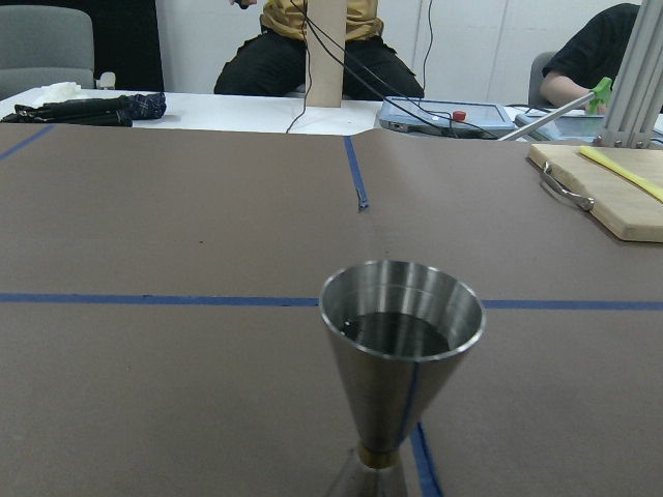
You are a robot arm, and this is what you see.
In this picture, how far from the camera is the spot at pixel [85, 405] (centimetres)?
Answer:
24.7 cm.
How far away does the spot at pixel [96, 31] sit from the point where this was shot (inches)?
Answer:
82.8 in.
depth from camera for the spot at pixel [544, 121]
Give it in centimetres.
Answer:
101.3 cm.
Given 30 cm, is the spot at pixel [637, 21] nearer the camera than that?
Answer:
No.
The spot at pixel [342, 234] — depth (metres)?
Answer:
0.425 m.
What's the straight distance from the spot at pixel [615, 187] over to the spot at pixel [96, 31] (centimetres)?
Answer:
226.4 cm.
